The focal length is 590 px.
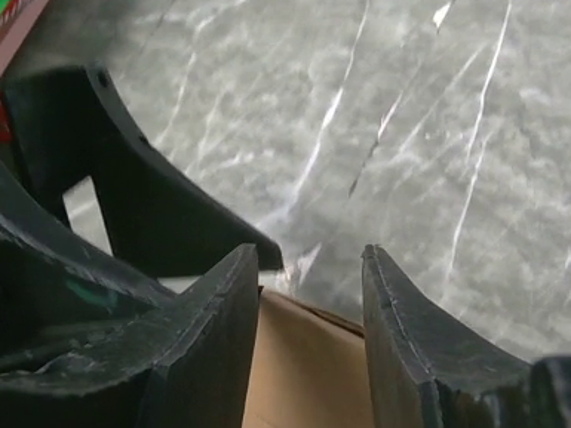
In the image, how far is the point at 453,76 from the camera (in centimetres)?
37.8

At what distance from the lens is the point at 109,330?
0.619ft

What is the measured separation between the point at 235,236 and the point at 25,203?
0.099 meters

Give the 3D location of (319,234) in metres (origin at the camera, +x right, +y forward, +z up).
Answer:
(0.022, 0.377, -0.013)

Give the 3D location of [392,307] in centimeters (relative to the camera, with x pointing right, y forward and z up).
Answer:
(1.9, 10.1, -1.6)

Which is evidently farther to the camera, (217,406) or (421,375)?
(217,406)

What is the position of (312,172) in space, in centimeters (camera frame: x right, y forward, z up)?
(1.8, 39.3, 2.8)

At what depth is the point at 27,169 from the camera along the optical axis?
0.220 metres

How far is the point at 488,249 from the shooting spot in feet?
1.101

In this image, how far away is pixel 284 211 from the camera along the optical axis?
39.1 centimetres

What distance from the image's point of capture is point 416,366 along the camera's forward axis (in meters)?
0.074

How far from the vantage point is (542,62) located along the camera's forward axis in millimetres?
359

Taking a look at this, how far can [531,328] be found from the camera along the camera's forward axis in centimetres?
31.5

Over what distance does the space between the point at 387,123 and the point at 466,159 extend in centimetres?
5.9

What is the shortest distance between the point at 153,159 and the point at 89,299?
8.7cm

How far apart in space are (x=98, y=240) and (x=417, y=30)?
0.903 feet

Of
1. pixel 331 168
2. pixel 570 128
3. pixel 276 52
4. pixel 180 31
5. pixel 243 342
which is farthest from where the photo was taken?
pixel 180 31

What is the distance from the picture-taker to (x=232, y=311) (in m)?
0.117

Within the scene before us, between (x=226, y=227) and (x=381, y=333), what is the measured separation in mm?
165

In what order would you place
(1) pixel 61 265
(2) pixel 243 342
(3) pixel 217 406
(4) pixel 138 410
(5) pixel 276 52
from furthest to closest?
(5) pixel 276 52, (1) pixel 61 265, (2) pixel 243 342, (3) pixel 217 406, (4) pixel 138 410

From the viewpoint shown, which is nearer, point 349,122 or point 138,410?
point 138,410

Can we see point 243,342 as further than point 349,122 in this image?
No

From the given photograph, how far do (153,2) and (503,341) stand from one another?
0.388 meters
